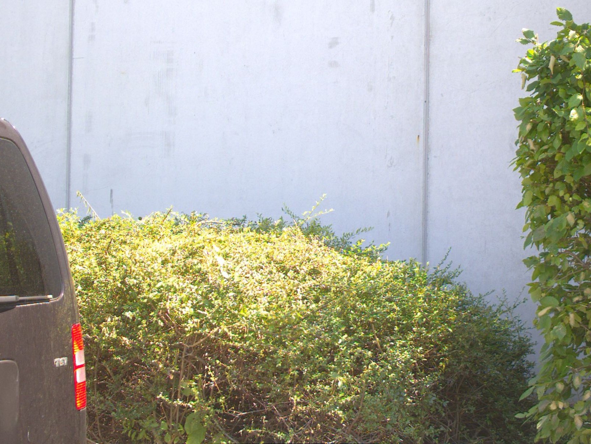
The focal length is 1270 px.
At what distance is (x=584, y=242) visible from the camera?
4.49 m

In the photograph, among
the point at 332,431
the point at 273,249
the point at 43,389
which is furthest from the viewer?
the point at 273,249

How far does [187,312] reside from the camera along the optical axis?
5.12m

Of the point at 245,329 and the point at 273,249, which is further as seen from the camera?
the point at 273,249

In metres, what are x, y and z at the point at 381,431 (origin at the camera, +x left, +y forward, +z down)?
(-0.33, 4.84, 0.79)

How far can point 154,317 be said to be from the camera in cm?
527

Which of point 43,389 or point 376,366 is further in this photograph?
point 376,366

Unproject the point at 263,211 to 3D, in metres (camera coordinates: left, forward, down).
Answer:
(0.20, 8.11, -0.07)

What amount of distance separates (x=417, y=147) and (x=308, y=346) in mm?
2775

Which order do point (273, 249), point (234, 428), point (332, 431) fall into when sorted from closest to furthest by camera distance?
point (332, 431) < point (234, 428) < point (273, 249)

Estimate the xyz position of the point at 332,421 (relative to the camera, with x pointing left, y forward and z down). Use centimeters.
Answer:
(-14, 488, 76)

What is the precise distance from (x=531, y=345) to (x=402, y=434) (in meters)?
2.14

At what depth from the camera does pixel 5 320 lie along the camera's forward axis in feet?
13.1

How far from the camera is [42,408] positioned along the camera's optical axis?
13.1 feet

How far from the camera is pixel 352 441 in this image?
189 inches

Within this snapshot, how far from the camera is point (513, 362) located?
19.8ft

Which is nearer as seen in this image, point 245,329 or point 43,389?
point 43,389

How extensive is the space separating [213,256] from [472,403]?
53.9 inches

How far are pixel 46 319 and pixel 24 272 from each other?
171 mm

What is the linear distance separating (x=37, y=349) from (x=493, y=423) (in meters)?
2.74

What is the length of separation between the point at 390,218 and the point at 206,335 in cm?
266

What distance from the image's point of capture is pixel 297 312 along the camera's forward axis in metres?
5.00

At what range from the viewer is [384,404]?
4930mm
